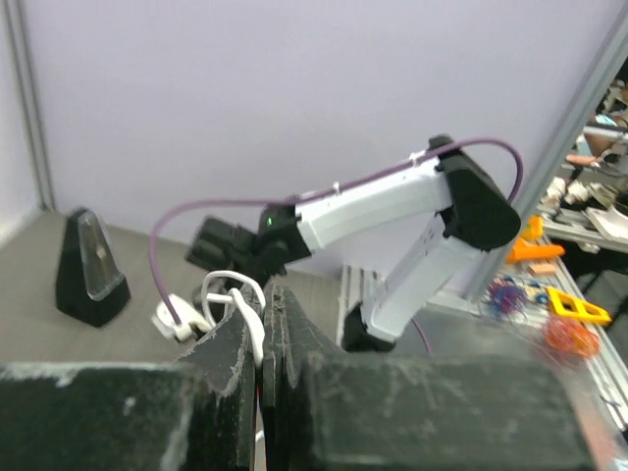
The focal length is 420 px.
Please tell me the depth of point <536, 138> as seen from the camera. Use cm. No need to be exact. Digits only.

79

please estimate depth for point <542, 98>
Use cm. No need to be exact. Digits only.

75

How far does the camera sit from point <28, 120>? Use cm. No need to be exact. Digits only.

84

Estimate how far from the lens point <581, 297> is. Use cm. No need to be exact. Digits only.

108

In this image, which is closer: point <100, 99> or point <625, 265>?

point <100, 99>

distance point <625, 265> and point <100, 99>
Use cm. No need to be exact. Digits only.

157

